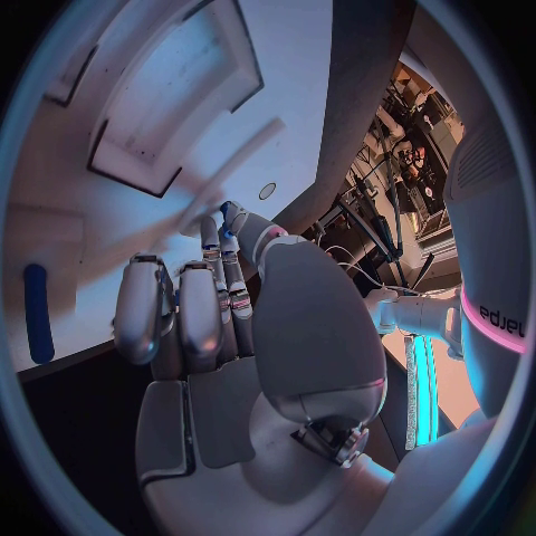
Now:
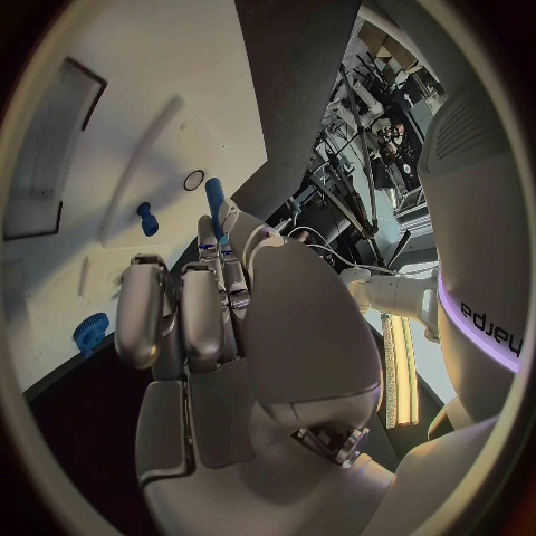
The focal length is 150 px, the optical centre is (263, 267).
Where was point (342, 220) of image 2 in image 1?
[368, 242]
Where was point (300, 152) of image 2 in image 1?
[338, 176]
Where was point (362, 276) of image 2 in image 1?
[389, 296]
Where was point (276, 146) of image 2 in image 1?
[322, 170]
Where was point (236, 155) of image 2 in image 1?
[297, 175]
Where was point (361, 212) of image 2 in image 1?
[386, 235]
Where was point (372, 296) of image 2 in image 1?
[398, 316]
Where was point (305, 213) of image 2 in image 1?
[329, 235]
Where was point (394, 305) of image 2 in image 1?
[420, 324]
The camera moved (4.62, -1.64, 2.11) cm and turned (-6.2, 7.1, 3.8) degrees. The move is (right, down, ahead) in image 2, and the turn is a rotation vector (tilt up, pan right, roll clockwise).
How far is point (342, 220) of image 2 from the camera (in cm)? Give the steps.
Same point in image 1: (368, 242)
Lens distortion: too large to triangulate
Estimated depth ~ 132.0 cm
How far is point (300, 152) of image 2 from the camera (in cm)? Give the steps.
Same point in image 1: (338, 176)
Lens distortion: too large to triangulate
Estimated depth ~ 28.7 cm
